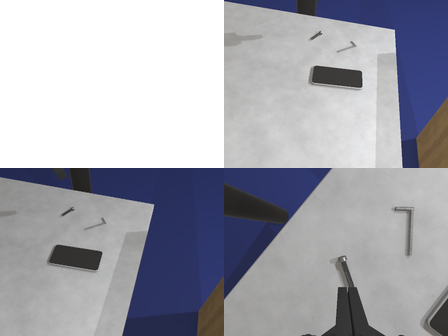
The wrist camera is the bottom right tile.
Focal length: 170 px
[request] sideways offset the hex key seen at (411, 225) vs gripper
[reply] I need to move sideways to line up with the hex key seen at (411, 225), and the move is 10.0 centimeters right.
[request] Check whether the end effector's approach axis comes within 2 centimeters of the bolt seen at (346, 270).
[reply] nope
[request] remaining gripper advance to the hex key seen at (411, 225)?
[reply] The forward distance from the fingertips along the tool axis to the hex key seen at (411, 225) is 13.4 centimeters.
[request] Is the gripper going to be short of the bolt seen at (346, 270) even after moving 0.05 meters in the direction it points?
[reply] yep
